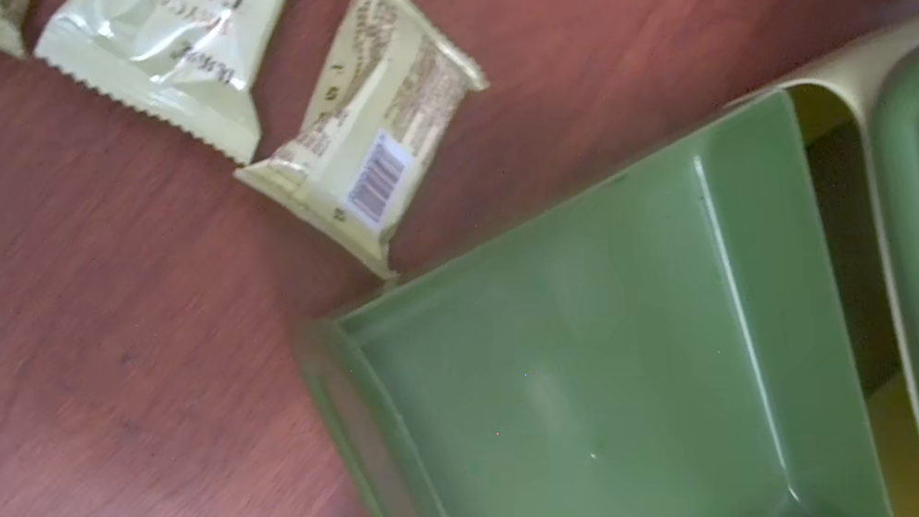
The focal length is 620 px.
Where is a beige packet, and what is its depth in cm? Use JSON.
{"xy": [399, 76], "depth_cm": 19.5}
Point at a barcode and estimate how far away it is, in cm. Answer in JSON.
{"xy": [387, 162], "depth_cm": 19.4}
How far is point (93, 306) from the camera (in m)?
0.179
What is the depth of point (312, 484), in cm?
20.9
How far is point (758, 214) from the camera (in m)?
0.258
